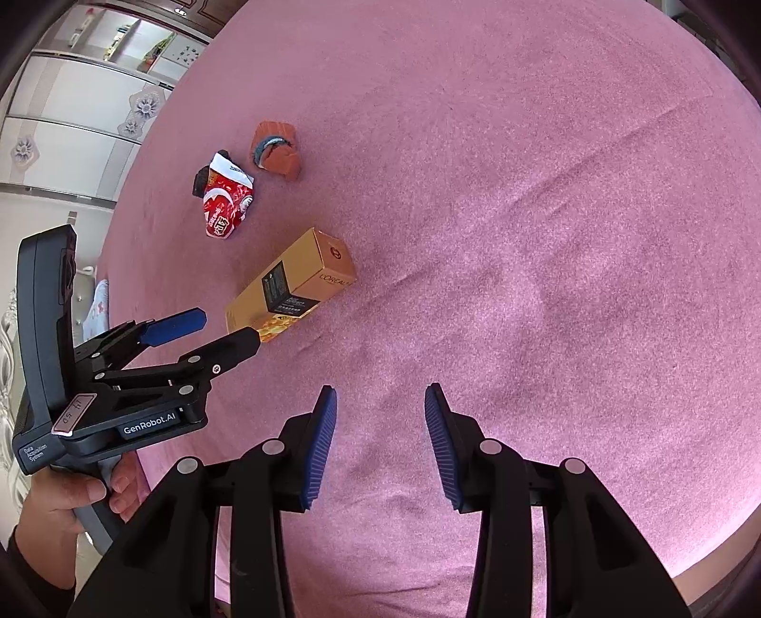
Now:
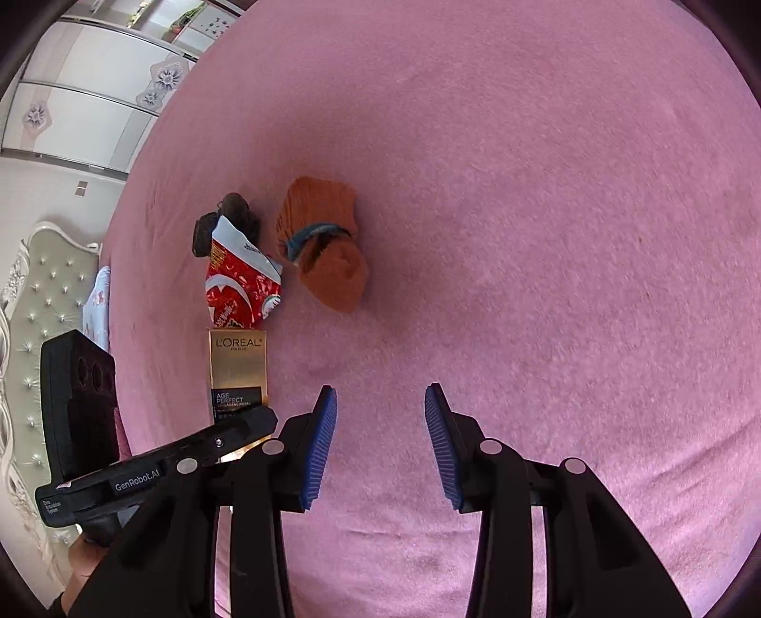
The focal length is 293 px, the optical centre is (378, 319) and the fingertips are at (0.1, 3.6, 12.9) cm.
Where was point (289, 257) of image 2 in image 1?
[256, 162]
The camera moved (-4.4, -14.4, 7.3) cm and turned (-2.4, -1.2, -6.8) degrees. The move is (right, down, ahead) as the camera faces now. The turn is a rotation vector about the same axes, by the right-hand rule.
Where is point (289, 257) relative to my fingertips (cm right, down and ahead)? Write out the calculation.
In image 1: (256, 162)
Lens distortion: too large to triangulate
Estimated depth ~ 16.4 cm
Right of the camera ~ -5.3 cm
Down from the camera ~ -3.6 cm
Offset = (right, down, depth) - fingertips = (-5.3, -3.6, 16.4) - (0.1, 3.6, 12.9) = (-5.4, -7.2, 3.5) cm
Would the fingertips close on that exact spot? no
